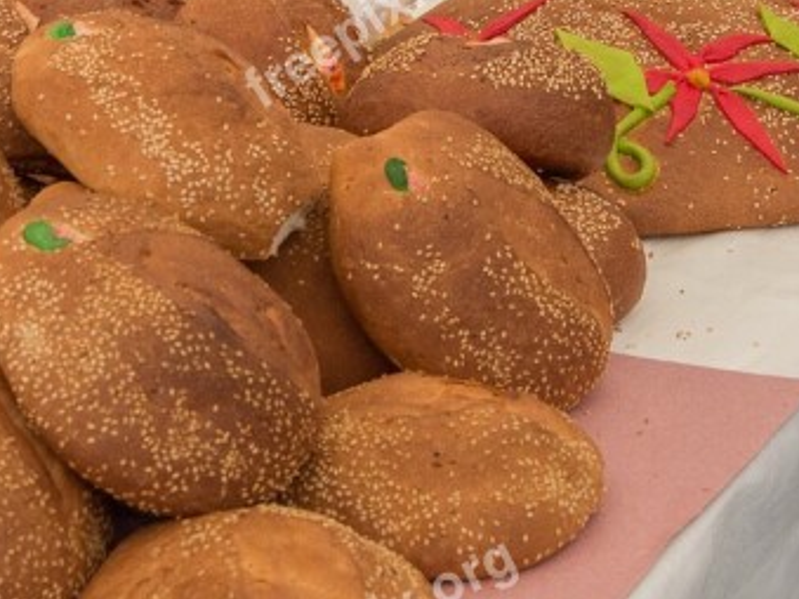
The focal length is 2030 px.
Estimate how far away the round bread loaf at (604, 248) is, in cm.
146.3
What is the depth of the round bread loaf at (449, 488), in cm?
117.7
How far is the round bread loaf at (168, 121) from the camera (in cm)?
123.8
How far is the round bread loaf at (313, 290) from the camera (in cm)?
130.4
